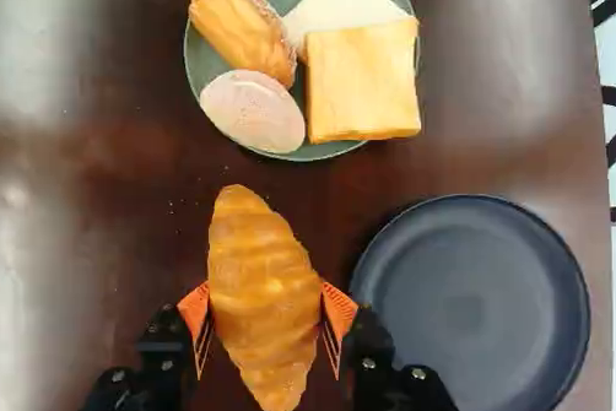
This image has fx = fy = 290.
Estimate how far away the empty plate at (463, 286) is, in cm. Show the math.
Real span ≈ 25.7 cm
Endpoints: (393, 220), (571, 387)
Apparent span = √((571 - 393)² + (387 - 220)²) = 244 px
Distance from the camera = focal length × real span / apparent span = 290 × 25.7 / 244 = 30.5 cm
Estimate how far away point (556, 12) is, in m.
0.334
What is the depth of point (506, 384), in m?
0.311
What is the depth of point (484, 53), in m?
0.334
